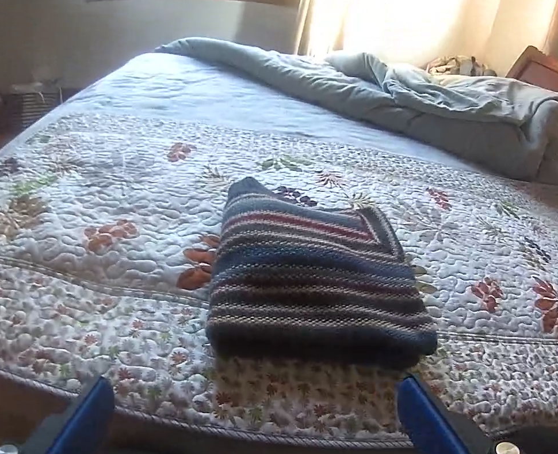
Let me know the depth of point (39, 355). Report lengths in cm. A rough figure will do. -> 28
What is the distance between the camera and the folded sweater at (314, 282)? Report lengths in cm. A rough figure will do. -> 37
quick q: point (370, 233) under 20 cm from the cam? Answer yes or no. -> no
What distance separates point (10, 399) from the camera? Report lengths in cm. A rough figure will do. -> 25
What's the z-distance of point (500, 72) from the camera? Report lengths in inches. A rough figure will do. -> 69
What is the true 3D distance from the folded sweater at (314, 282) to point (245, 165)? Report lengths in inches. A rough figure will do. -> 16
